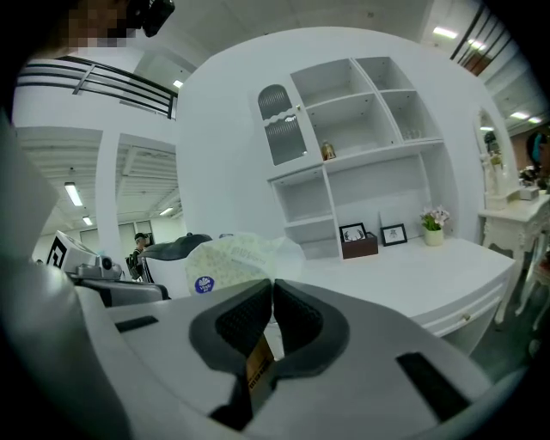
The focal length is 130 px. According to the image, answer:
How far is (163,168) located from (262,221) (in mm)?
2686

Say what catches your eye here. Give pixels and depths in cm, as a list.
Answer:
- pack (230,256): 13.4 cm

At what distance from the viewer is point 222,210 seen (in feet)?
3.87

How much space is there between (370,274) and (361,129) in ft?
2.77

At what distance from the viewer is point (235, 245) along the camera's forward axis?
135 millimetres

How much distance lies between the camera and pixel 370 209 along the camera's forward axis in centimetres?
70.5

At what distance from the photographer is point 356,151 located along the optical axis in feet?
2.26

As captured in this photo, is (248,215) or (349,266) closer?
(349,266)

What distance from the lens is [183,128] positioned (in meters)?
1.35

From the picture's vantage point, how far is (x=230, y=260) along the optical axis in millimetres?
134

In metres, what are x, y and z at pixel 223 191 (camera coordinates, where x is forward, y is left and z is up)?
(1.150, 0.487, 0.246)

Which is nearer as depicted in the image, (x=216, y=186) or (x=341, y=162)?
(x=341, y=162)

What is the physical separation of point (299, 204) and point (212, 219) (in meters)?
0.90

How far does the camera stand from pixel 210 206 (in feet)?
4.05

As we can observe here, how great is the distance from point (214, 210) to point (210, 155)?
569 millimetres

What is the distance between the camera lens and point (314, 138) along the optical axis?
1.810 ft

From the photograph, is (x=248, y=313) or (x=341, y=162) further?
(x=341, y=162)

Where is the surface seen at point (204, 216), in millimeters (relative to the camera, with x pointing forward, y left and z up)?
(1290, 752, 15)
